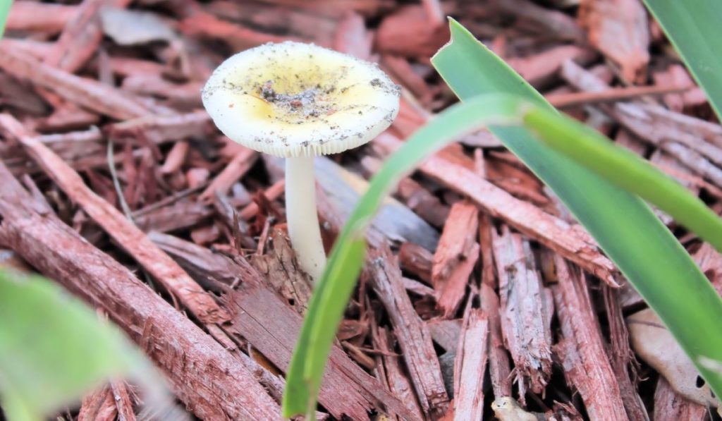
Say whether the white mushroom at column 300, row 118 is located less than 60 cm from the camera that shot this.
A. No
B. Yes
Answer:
B.
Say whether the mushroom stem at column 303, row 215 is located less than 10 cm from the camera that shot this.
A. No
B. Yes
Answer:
A.
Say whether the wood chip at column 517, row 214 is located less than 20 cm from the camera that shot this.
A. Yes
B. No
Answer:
B.
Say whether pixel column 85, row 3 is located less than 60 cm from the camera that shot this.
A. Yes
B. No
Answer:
A.
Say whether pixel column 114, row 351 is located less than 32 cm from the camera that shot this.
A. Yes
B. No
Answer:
A.
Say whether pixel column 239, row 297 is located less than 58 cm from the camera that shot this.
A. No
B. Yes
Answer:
B.
